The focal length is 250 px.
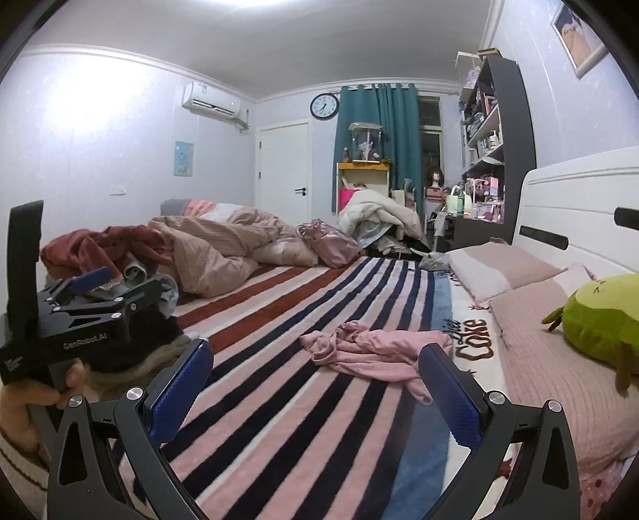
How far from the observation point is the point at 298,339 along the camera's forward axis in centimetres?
56.9

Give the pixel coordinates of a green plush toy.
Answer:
(599, 315)

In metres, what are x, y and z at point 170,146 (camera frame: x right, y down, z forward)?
(-1.547, -1.367, 2.084)

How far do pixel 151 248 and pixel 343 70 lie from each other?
3295mm

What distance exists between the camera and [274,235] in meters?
1.165

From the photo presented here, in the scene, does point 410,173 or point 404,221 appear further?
point 410,173

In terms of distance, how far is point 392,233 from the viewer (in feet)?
6.313

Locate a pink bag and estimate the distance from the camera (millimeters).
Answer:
(332, 240), 1134 millimeters

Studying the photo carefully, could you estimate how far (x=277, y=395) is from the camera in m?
0.381

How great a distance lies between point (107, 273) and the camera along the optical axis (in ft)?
0.683

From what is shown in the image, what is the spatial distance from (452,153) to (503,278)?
247.1cm

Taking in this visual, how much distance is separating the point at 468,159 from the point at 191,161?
3.066 m

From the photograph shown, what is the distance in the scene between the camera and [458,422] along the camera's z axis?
0.069 m

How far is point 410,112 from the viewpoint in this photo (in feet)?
7.770

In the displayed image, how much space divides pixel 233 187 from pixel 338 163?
1.462 m

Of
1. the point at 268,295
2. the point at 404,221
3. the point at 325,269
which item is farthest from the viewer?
the point at 404,221

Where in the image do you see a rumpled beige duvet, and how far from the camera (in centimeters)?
(217, 249), 83.8 centimeters

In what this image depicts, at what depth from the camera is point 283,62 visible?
85.17 inches

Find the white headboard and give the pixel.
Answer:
[580,208]

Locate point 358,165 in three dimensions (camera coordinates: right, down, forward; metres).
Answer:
(0.533, -1.269, 2.686)

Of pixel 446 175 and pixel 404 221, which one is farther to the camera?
pixel 446 175
